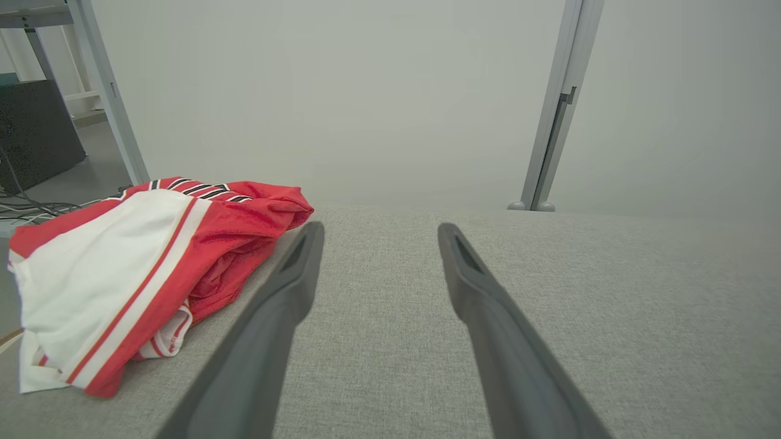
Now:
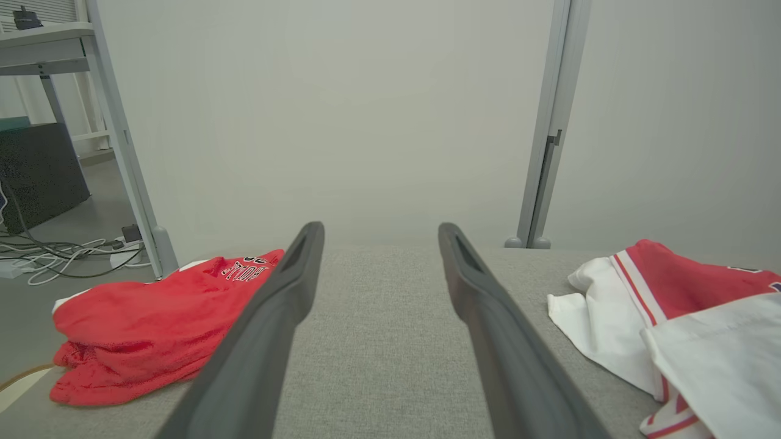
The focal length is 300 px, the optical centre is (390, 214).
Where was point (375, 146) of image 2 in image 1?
[375, 101]
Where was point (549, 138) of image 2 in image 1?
[562, 95]
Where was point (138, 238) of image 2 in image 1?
hidden
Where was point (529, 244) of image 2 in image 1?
[533, 207]
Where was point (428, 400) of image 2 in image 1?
[422, 358]
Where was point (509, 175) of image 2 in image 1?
[517, 135]
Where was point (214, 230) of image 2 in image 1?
hidden
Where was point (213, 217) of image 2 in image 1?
[208, 177]
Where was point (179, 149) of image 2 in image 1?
[168, 103]
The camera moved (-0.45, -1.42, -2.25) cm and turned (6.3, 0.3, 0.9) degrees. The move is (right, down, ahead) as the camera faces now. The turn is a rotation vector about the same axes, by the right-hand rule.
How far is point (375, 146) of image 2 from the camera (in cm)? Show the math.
Same point in image 1: (375, 101)
Lens distortion: small
Without the rotation = (375, 101) rotated by (-6.3, -0.3, -0.9) degrees = (373, 138)
Shift in y = 138 - 146 = -8 px, too small to triangulate
Depth ≈ 68.4 cm
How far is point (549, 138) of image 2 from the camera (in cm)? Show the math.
Same point in image 1: (562, 95)
Lens distortion: small
Without the rotation = (562, 95) rotated by (-6.3, -0.3, -0.9) degrees = (552, 129)
Shift in y = 129 - 138 = -9 px, too small to triangulate
Depth ≈ 66.1 cm
